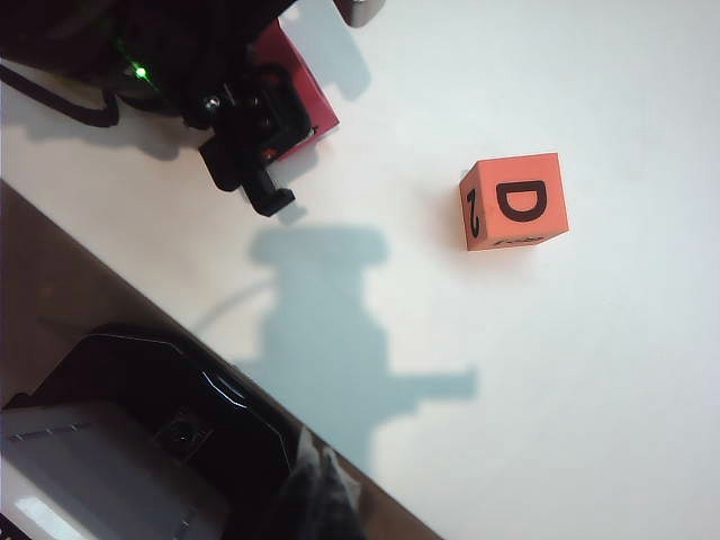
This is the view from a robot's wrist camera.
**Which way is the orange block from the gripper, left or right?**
With the gripper as reference, the orange block sits to the right.

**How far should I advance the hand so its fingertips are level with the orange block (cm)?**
The axial distance from the jaws to the orange block is 23.2 centimetres.

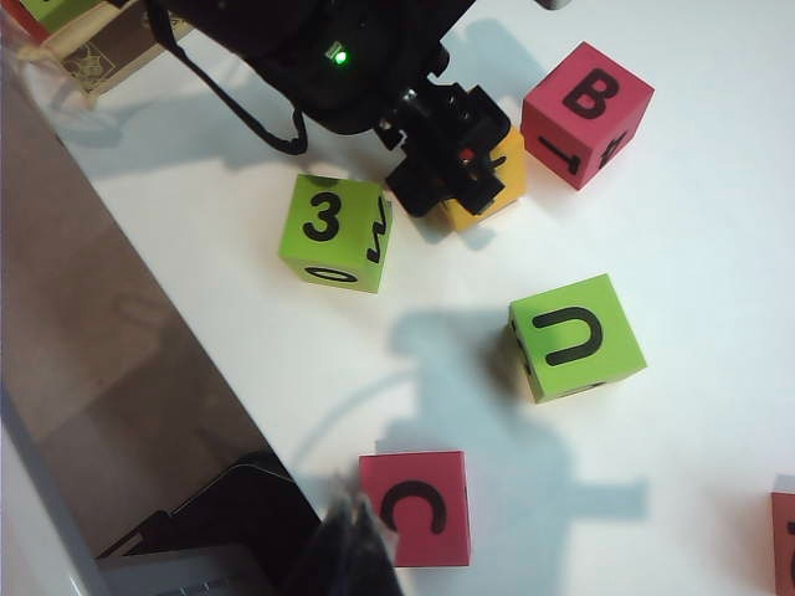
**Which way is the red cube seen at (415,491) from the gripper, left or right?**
With the gripper as reference, the red cube seen at (415,491) sits to the right.

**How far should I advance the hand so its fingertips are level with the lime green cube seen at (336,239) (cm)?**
The axial distance from the jaws to the lime green cube seen at (336,239) is 22.1 centimetres.

